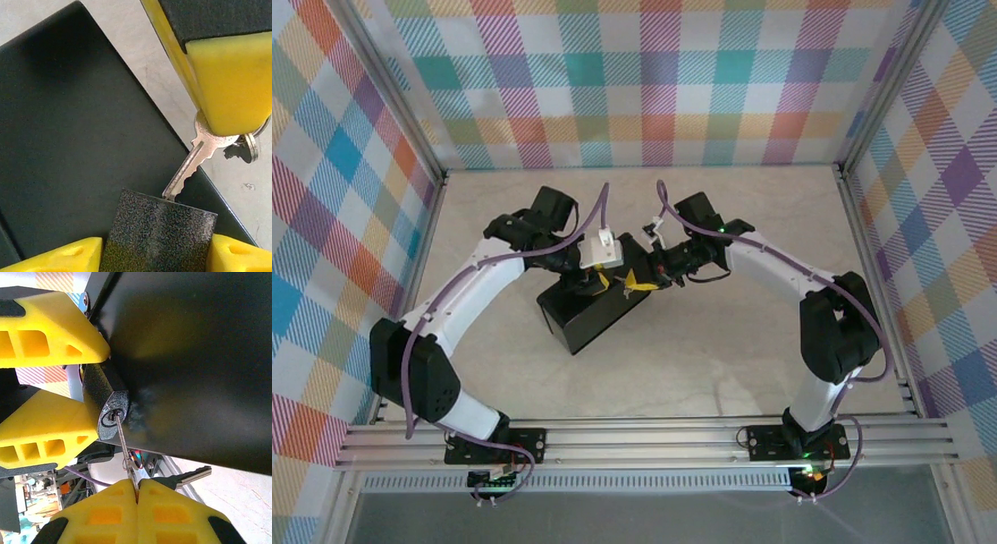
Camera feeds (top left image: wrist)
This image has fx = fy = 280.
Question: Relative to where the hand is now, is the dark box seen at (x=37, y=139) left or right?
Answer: Left, judging by the image.

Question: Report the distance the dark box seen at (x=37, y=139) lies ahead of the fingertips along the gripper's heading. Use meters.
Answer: 0.027 meters along the approach axis.

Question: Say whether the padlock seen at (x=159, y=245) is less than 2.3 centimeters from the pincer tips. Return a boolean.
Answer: True

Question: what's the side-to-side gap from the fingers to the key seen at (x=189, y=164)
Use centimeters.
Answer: It comes to 1.2 centimeters to the right.

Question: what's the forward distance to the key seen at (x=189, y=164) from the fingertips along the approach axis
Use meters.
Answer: Around 0.015 meters to go.

